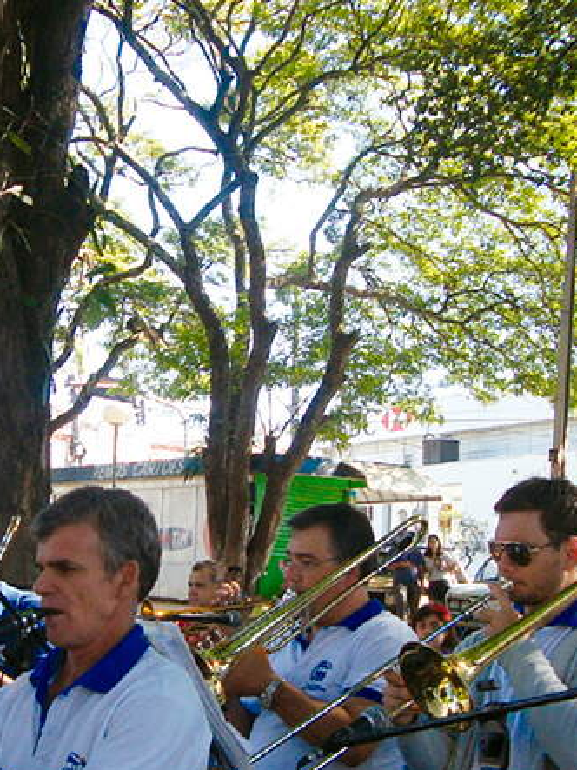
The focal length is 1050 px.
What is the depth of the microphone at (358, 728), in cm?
240.3
